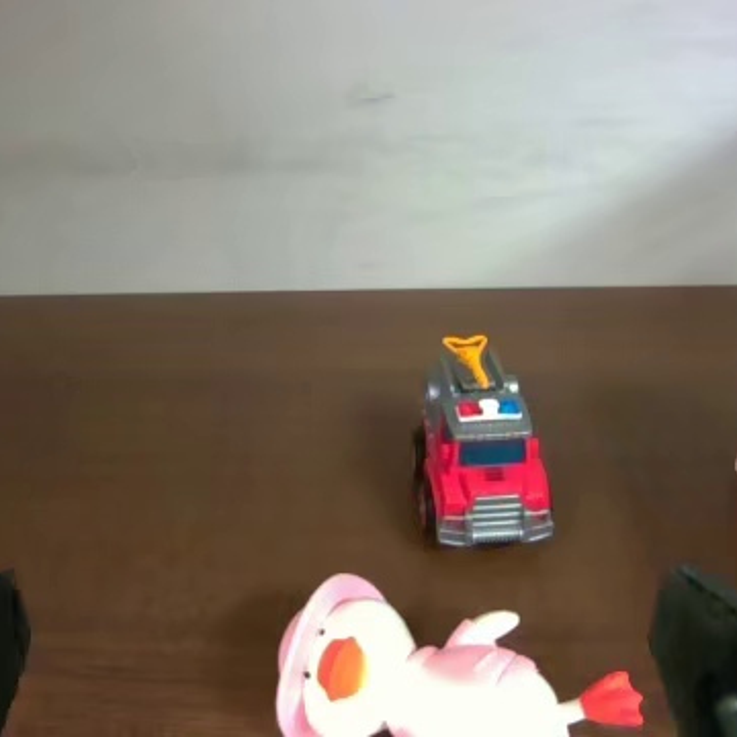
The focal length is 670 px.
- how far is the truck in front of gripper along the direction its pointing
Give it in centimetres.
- 20.0 cm
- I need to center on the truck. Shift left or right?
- right
